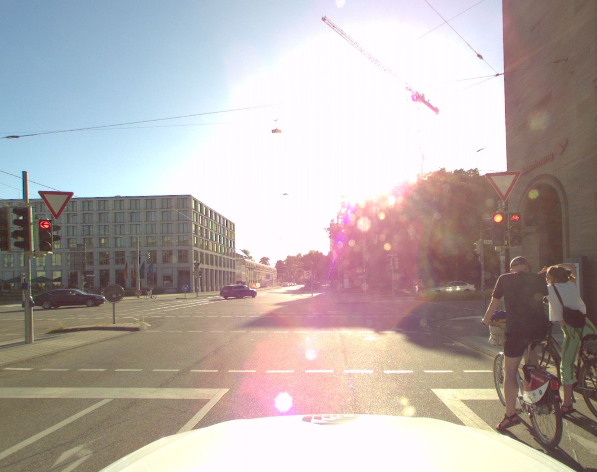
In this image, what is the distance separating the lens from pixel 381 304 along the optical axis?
2226cm

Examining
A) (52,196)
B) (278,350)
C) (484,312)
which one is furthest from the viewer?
(52,196)

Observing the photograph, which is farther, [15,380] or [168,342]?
[168,342]

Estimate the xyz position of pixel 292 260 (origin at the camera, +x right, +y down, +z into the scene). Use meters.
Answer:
(-1.22, 5.63, 79.57)

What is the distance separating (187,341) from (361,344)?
4701 mm

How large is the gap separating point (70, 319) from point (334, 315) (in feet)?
41.9

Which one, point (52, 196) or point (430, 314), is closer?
point (52, 196)

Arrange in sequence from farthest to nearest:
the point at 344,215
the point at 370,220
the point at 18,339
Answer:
the point at 344,215 > the point at 370,220 > the point at 18,339

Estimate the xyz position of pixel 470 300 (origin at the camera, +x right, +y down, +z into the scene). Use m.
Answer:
(11.68, 4.29, 22.46)

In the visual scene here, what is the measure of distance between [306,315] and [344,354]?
30.5 feet

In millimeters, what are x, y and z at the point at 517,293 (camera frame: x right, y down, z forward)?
(2311, 586, 3475)

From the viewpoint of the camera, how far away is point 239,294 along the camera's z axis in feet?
123

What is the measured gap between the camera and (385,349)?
7898 mm

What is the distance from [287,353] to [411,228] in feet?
127

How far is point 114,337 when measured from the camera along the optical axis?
33.8ft

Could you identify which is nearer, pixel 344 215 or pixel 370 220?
pixel 370 220

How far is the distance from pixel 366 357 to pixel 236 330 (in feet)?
19.4

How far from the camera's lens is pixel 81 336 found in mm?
10561

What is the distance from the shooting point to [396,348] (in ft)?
26.0

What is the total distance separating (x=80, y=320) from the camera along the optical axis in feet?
56.1

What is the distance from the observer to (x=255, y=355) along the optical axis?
747 cm

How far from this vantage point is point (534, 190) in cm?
1253

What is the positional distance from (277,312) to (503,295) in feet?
50.3
